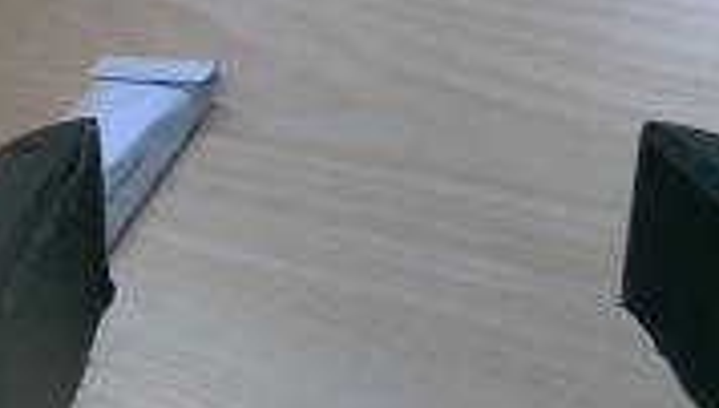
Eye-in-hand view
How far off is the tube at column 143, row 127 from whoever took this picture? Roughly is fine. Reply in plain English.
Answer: The distance from the camera to the tube at column 143, row 127 is 20 centimetres.
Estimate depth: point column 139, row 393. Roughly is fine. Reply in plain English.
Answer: Point column 139, row 393 sits 18 centimetres from the camera.
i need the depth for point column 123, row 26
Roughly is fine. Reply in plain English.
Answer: Looking through the camera, point column 123, row 26 is about 23 centimetres away.
